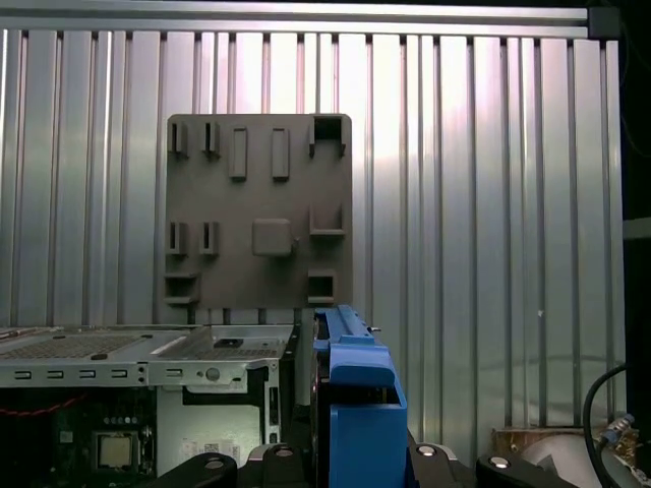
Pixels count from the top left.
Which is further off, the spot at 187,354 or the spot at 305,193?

spot at 305,193

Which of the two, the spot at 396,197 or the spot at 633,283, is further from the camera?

spot at 633,283

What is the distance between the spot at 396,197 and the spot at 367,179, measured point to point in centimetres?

3.9

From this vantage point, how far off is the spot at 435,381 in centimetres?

45.2

